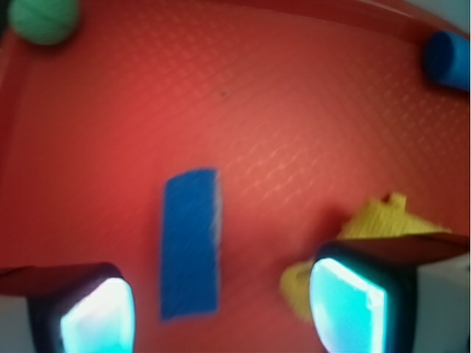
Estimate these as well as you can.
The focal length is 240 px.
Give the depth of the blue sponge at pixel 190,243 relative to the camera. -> It's about 11.3 cm away.
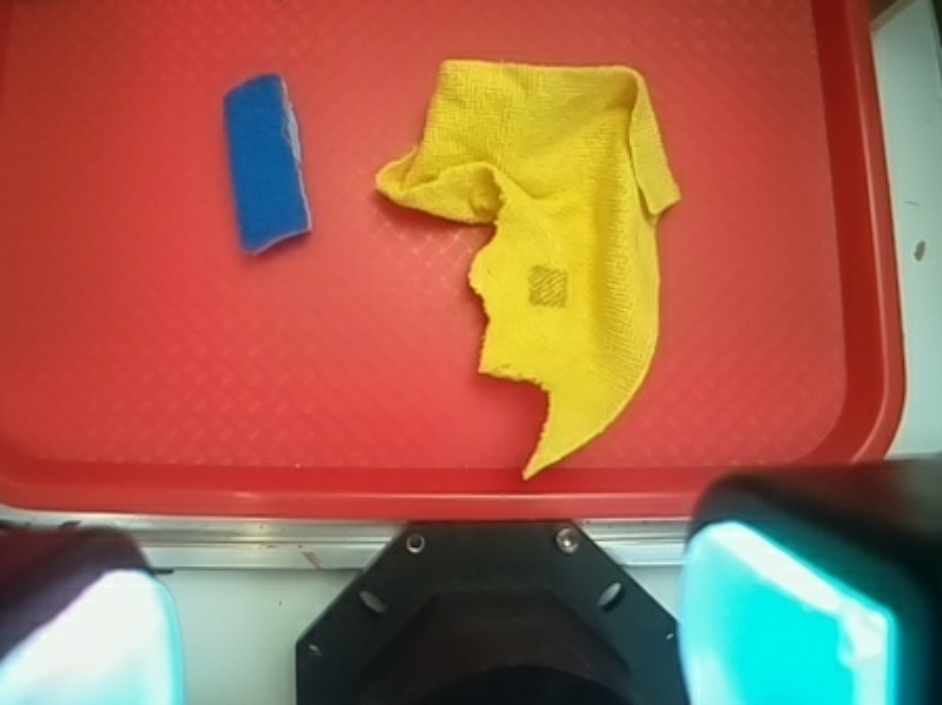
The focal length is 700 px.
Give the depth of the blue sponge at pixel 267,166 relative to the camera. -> It's about 28.0 cm away.
